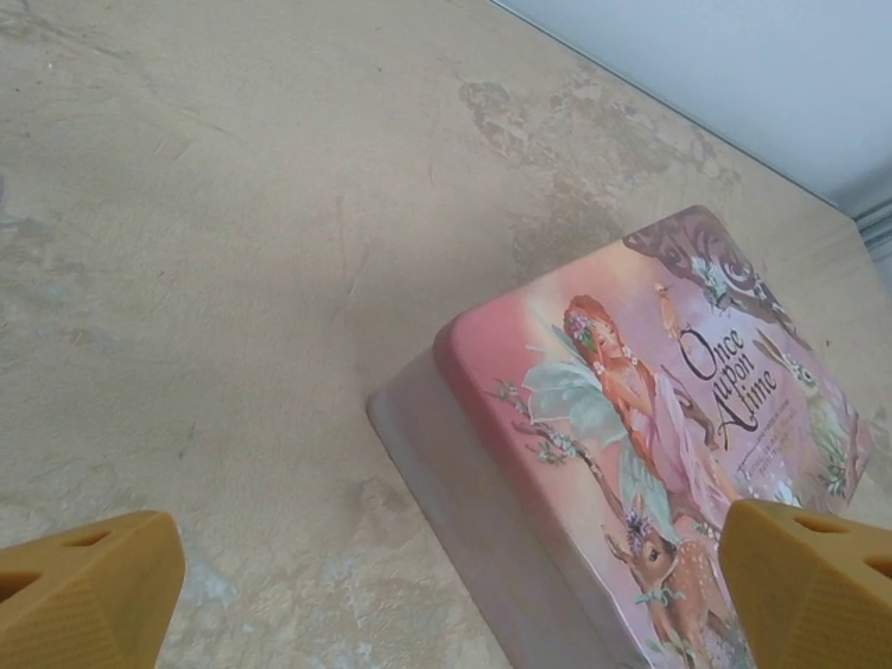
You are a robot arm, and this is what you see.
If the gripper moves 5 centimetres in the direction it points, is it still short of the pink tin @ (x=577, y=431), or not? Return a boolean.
True

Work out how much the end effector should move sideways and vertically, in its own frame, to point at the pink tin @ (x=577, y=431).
5 centimetres to the right, 5 centimetres down.

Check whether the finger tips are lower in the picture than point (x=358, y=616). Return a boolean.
False.

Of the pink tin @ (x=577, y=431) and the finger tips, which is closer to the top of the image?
The pink tin @ (x=577, y=431).

